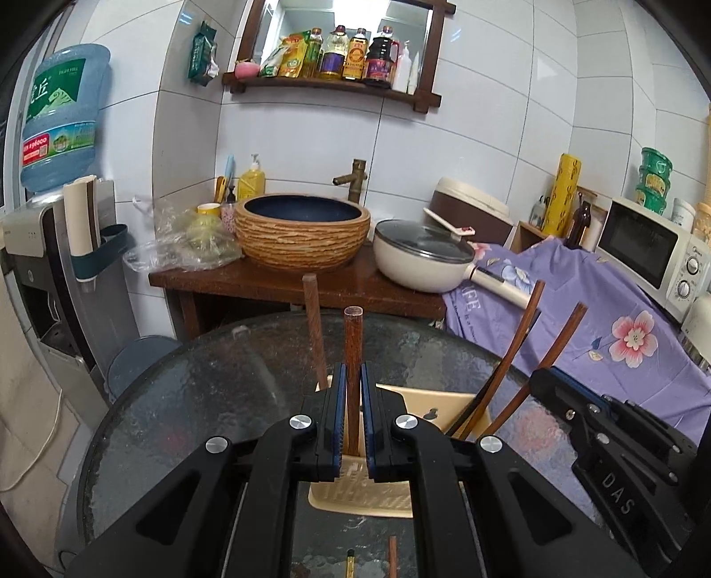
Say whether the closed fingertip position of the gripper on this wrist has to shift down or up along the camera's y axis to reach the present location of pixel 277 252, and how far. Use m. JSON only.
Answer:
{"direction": "up", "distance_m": 0.144}

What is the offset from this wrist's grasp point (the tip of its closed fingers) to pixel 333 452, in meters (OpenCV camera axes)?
(-0.006, 0.009, -0.061)

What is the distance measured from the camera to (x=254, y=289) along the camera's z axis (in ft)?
1.995

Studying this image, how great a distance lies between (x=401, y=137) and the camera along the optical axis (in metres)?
0.848

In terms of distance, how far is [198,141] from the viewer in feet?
2.209

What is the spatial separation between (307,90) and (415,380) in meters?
0.957

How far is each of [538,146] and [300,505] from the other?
1.368 metres

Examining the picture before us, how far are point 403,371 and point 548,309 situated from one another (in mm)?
485

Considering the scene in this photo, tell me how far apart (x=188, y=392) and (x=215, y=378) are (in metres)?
0.051

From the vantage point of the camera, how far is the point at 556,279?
2.419 ft

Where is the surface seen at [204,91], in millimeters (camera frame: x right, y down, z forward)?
(-482, -664, 580)

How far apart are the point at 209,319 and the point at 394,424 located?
2.639ft

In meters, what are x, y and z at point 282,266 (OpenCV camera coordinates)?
(-0.176, -0.080, 0.644)

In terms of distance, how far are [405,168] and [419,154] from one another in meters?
0.079

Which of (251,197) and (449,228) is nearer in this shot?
(449,228)

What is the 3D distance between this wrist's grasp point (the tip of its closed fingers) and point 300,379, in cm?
29.4

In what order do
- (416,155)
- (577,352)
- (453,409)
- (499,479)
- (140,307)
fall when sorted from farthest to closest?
1. (416,155)
2. (140,307)
3. (577,352)
4. (453,409)
5. (499,479)

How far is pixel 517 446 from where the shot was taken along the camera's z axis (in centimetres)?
32.1

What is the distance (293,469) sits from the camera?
65 mm

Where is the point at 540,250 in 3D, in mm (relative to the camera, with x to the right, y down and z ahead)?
(688, -179, 831)

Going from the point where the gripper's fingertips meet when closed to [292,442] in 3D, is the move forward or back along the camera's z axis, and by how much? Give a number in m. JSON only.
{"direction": "back", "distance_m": 0.061}

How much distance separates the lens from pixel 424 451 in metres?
0.064

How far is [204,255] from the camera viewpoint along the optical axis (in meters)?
0.630

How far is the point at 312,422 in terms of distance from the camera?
7.8cm

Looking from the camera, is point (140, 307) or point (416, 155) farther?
point (416, 155)

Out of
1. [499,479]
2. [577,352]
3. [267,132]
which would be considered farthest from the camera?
[267,132]

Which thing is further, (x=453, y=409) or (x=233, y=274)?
(x=233, y=274)
